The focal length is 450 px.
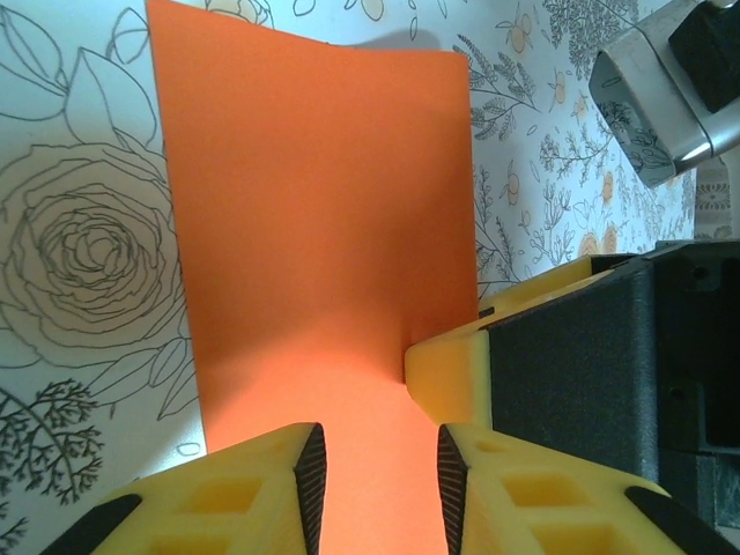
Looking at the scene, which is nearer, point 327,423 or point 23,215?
point 23,215

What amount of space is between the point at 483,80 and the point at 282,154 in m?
0.100

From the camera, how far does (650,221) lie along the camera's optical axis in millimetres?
371

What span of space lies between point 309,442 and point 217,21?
88 millimetres

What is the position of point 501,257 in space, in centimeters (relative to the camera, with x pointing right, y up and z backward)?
(5.4, 0.9, -19.3)

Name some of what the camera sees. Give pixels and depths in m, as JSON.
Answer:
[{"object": "orange sheet", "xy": [312, 195], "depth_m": 0.116}]

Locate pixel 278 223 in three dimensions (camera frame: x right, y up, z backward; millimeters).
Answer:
(-23, 13, -110)

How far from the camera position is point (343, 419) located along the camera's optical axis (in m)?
0.130

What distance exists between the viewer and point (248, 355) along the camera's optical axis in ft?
0.352

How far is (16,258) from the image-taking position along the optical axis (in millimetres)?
74

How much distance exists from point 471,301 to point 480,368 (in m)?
0.058

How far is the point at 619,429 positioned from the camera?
9.7 cm

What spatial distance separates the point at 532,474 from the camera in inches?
2.74

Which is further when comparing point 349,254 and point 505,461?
point 349,254

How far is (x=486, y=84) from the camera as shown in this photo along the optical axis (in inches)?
6.82

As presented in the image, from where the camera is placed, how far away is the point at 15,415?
0.076 metres

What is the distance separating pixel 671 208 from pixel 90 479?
1.602 feet

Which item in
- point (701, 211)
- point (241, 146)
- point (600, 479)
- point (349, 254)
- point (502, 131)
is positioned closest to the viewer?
point (600, 479)
